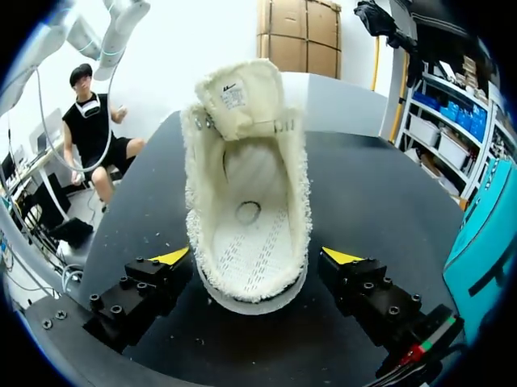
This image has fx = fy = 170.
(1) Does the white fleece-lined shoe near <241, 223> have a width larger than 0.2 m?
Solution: no
